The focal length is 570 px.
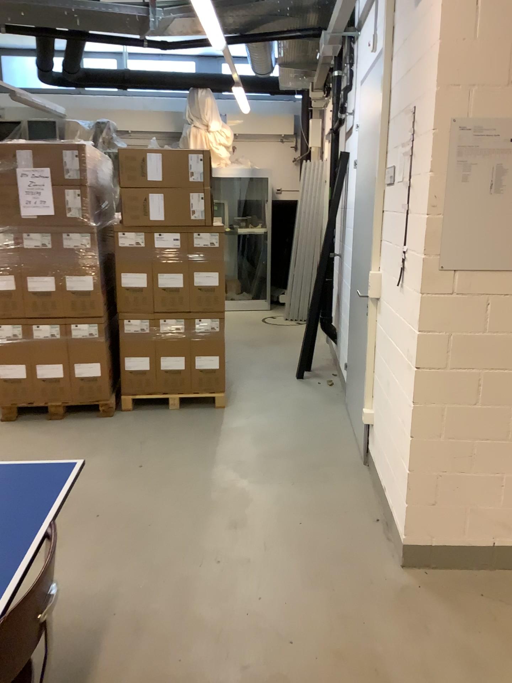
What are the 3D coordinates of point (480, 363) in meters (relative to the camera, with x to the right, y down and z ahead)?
(0.88, 0.11, 2.22)

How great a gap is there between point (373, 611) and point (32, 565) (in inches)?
57.0

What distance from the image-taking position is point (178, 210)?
3.99 meters

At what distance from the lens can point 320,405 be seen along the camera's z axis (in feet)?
14.4

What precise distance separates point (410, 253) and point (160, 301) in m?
2.28

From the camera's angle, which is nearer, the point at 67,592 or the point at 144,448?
the point at 67,592

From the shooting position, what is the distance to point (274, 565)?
2443 millimetres

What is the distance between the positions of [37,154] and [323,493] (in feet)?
9.15

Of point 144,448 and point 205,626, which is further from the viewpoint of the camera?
point 144,448

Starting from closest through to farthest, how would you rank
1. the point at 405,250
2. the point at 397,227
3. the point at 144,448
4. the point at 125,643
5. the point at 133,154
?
the point at 125,643, the point at 405,250, the point at 397,227, the point at 144,448, the point at 133,154

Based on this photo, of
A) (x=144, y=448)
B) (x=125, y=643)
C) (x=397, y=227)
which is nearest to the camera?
(x=125, y=643)

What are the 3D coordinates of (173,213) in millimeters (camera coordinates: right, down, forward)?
(-573, -847, 3994)

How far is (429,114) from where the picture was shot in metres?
2.04

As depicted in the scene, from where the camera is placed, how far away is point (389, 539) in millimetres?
2633

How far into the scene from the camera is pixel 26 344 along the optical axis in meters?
3.91

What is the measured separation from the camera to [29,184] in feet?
12.4

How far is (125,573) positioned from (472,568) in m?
1.47

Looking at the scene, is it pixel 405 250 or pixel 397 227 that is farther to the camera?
pixel 397 227

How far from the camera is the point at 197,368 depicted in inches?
169

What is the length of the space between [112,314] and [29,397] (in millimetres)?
820

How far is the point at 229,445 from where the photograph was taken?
3666mm

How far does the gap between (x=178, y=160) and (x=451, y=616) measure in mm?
3155

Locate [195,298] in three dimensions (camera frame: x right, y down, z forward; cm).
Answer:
(-44, -26, 414)
